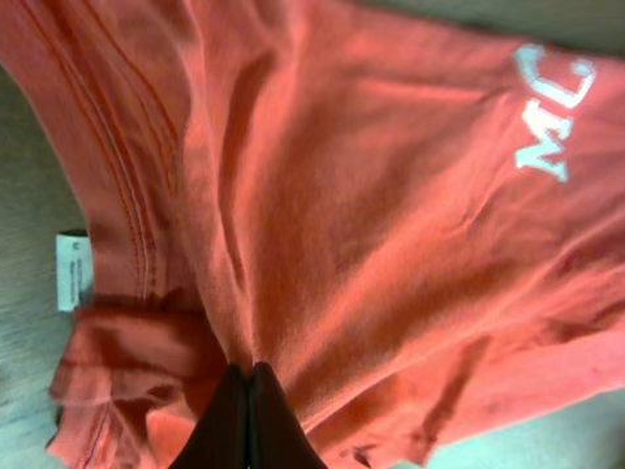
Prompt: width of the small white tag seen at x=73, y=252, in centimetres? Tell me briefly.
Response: Around 1.3 cm, I'd say.

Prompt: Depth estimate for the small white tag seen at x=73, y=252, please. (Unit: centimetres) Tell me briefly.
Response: 15.9 cm.

